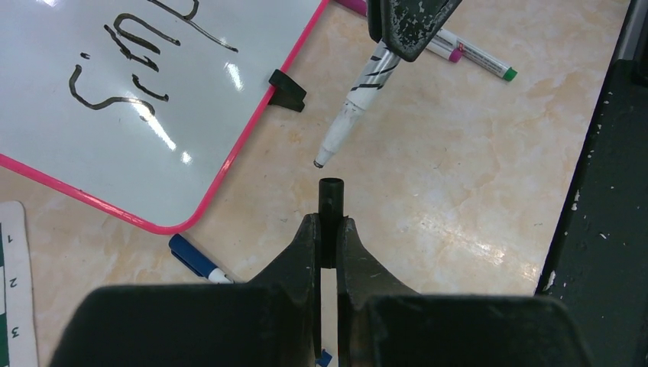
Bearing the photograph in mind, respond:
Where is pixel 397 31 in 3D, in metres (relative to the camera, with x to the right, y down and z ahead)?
(0.022, -0.049, 0.106)

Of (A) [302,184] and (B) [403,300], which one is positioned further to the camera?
(A) [302,184]

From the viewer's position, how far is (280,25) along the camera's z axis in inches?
10.78

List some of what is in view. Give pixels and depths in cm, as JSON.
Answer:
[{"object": "whiteboard", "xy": [145, 99], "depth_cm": 21.5}, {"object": "black cap", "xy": [331, 199], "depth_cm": 13.3}]

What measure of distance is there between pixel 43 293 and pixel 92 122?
0.143m

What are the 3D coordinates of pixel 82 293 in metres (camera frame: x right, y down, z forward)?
(-0.182, 0.081, 0.241)

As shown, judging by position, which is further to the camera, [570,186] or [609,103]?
[609,103]

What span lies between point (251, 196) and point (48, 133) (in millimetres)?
130

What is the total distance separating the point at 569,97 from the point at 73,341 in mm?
341

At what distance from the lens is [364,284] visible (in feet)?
0.251

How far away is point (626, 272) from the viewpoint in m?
0.217

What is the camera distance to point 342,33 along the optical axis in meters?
0.317

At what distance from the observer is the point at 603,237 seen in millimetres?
227

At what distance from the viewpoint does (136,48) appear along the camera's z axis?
212 millimetres

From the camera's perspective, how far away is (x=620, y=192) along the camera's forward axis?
237mm

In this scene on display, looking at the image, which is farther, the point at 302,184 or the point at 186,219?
the point at 302,184

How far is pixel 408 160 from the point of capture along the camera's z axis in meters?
0.261

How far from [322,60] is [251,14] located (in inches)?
2.94
